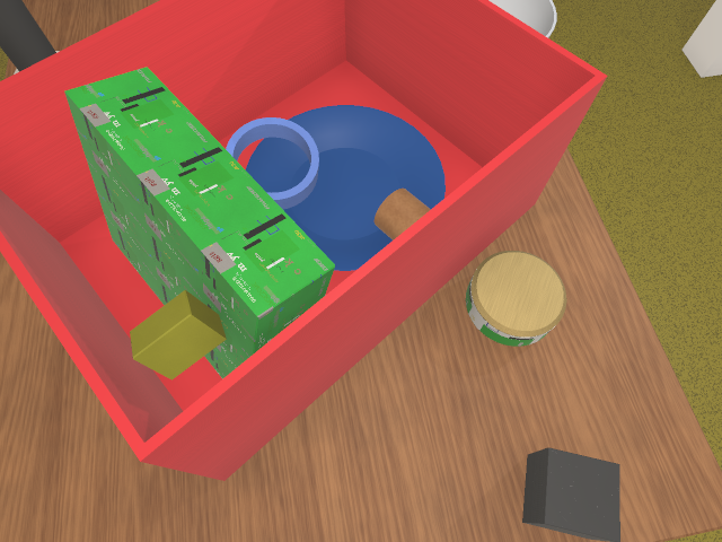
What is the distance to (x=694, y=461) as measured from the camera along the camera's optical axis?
0.405 metres

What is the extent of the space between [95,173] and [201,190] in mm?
128

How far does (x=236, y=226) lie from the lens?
0.971ft

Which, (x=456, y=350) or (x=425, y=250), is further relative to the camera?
(x=456, y=350)

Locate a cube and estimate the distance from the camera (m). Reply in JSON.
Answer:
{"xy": [573, 495], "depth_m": 0.346}

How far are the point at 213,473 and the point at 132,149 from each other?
23.4 cm

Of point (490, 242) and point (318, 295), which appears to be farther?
point (490, 242)

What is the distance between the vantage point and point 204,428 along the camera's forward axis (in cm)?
27.8

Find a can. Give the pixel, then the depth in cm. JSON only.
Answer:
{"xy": [516, 298], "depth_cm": 43.1}

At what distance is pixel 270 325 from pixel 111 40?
0.280 metres

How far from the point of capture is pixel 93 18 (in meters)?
0.647

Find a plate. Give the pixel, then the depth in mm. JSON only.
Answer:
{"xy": [350, 176], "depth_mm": 525}

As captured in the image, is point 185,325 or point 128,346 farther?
point 128,346

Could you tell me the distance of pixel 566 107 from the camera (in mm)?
351

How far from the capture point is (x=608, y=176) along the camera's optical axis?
1316mm

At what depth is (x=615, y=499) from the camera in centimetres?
34.5

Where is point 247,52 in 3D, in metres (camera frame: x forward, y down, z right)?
(0.494, -0.221, -0.115)

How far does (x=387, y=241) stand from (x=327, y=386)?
5.98 inches

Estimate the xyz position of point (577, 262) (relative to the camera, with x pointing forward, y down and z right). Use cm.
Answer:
(48.7, -0.8, 21.6)

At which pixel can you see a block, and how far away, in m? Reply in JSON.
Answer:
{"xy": [176, 335], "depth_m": 0.287}

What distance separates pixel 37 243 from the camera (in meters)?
0.386
